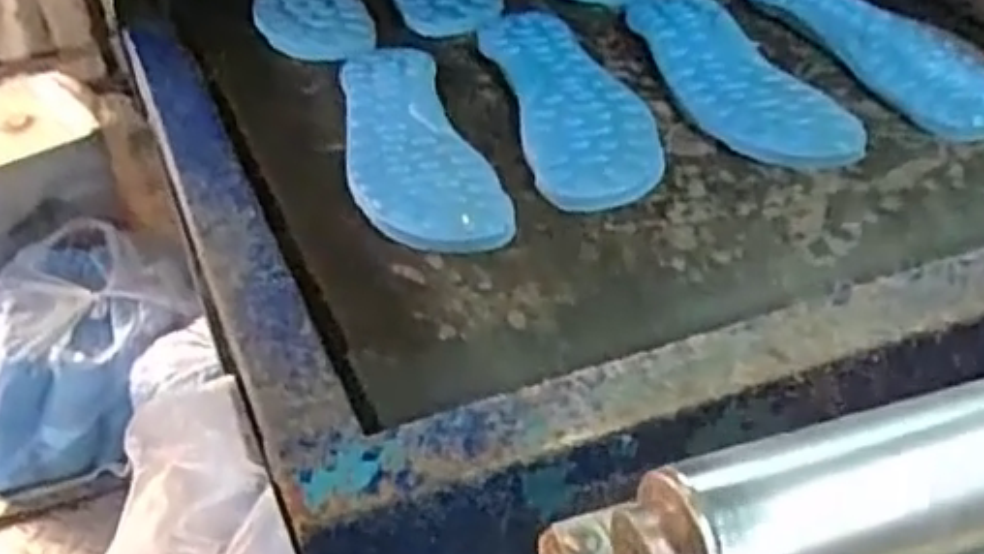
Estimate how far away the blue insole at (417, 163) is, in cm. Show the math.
Edges: (362, 54), (473, 254)
Real size ≈ 14.1 cm
Apparent size = √((473 - 362)² + (254 - 54)²) = 229 px
Focal length ≈ 1090 px
Depth = focal length × real size / apparent size = 1090 × 14.1 / 229 = 67.1 cm
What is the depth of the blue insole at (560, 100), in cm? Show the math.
Edges: (535, 11), (617, 209)
Real size ≈ 13.9 cm
Apparent size = √((617 - 535)² + (209 - 11)²) = 214 px
Depth = focal length × real size / apparent size = 1090 × 13.9 / 214 = 70.8 cm
